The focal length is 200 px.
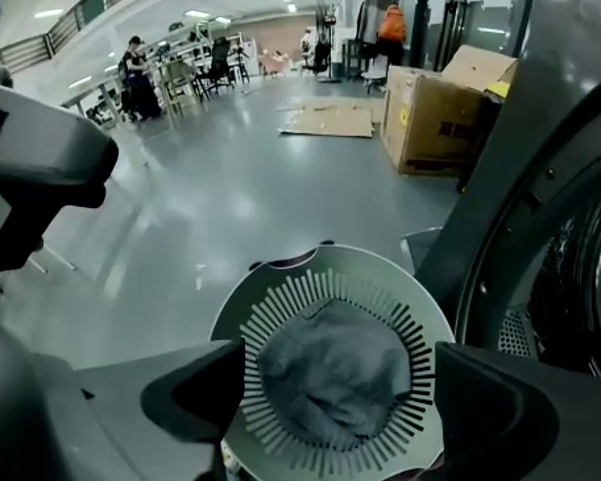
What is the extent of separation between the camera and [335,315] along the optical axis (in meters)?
0.386

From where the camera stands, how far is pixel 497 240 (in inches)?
5.74

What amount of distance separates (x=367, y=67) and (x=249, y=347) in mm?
4103

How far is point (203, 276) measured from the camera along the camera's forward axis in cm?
67.0

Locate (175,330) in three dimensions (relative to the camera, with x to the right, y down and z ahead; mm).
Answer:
(-397, 272, 556)

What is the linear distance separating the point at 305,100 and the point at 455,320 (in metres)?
2.445

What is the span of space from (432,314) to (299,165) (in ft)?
3.230

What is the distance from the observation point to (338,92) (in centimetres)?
220.9

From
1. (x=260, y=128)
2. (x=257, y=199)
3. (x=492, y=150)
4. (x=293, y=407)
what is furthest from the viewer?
(x=260, y=128)

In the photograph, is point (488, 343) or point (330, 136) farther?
point (330, 136)

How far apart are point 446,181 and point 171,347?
53.89 inches

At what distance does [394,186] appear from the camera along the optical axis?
85.6cm

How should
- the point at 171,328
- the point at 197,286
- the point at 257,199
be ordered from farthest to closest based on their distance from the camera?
the point at 257,199
the point at 197,286
the point at 171,328

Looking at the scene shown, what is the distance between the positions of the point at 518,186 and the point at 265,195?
0.885 meters

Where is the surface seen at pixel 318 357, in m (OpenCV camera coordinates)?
(0.027, 0.218, 0.334)

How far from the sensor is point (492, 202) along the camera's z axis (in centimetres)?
14.5

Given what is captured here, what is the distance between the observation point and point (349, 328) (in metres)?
0.362

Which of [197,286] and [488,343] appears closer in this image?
[488,343]

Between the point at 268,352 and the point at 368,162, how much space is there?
1.015 meters

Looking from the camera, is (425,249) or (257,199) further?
(257,199)

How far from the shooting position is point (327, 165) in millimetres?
1020

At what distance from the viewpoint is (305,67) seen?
4087 millimetres

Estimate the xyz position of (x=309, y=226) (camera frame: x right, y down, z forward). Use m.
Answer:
(0.032, -0.055, 0.753)
